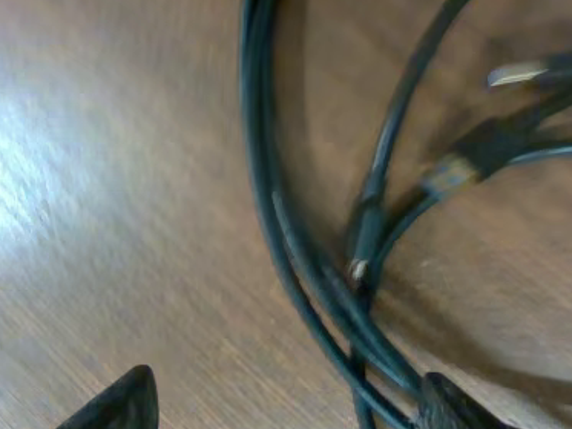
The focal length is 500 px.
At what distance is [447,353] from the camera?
6.48 inches

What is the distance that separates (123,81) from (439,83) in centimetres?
11.7

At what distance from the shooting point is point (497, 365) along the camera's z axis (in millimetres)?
161

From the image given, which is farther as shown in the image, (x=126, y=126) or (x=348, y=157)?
(x=126, y=126)

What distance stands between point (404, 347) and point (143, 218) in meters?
0.11

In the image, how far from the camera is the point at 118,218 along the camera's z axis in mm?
194

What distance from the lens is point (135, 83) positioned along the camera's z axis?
0.19 metres

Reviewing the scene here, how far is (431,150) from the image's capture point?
16.5cm

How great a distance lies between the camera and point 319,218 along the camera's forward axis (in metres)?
0.17

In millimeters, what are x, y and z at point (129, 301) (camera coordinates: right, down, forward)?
(-61, 34, 193)

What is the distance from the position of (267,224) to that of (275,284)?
22mm

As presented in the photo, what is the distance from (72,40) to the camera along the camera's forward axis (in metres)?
0.20

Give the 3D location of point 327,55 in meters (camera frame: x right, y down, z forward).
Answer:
(0.014, -0.055, 0.173)

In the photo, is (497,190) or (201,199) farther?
(201,199)

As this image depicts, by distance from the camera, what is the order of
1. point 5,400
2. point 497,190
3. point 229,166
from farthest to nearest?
point 5,400 → point 229,166 → point 497,190

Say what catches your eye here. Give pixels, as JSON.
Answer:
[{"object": "cables", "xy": [262, 175]}]

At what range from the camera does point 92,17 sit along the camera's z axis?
19.5cm

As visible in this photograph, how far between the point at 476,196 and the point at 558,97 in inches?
1.56
